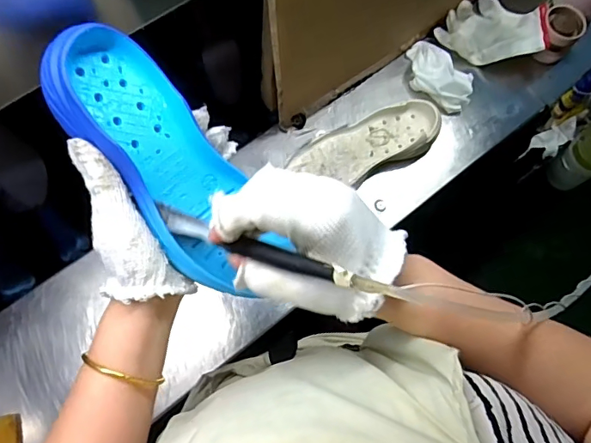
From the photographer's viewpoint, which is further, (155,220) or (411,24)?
(411,24)

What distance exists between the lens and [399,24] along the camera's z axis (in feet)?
2.363

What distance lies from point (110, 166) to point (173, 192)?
4.9cm

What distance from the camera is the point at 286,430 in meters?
0.251

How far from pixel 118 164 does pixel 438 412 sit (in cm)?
26.6

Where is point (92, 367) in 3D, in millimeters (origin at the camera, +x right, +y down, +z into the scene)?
(-142, 102, 343)

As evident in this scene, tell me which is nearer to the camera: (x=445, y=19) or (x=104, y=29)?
(x=104, y=29)

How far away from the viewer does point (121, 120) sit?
0.355 metres

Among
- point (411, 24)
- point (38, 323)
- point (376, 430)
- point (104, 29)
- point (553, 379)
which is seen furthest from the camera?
point (411, 24)

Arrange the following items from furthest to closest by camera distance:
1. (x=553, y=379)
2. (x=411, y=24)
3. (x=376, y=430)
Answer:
1. (x=411, y=24)
2. (x=553, y=379)
3. (x=376, y=430)

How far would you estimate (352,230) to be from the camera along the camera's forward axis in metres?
0.292

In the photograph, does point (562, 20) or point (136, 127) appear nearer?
point (136, 127)

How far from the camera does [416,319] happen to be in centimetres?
31.8

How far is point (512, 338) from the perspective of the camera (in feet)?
1.033

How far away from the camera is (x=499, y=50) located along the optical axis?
30.64 inches

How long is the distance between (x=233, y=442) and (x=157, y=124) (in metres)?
0.234

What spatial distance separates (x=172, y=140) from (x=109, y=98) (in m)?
0.052

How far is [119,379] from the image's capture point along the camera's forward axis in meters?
0.339

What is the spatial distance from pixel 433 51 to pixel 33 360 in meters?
0.730

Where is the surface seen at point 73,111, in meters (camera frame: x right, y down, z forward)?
(-0.150, -0.075, 0.332)

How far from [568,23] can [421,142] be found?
12.91 inches

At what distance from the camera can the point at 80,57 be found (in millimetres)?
340

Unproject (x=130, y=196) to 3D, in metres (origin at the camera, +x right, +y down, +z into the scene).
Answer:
(-0.118, -0.018, 0.351)
